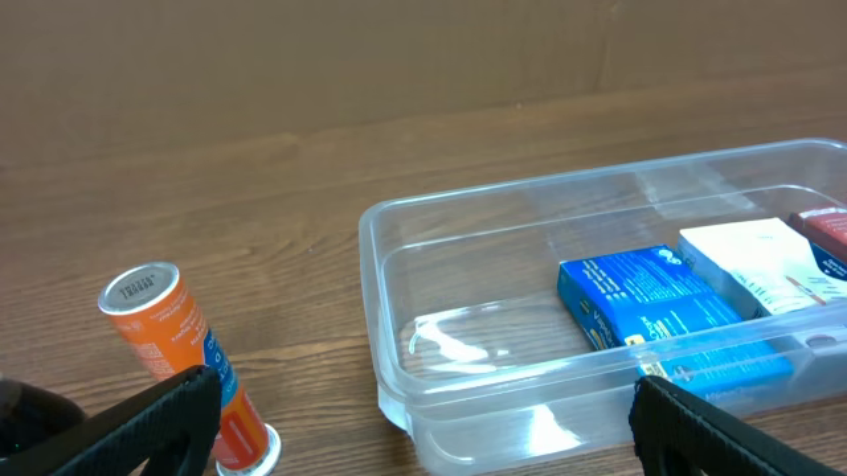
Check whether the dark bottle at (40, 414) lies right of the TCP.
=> No
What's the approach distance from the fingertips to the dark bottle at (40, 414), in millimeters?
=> Approximately 65 mm
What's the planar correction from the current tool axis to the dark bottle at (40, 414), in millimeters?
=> Left: 172 mm, then down: 82 mm
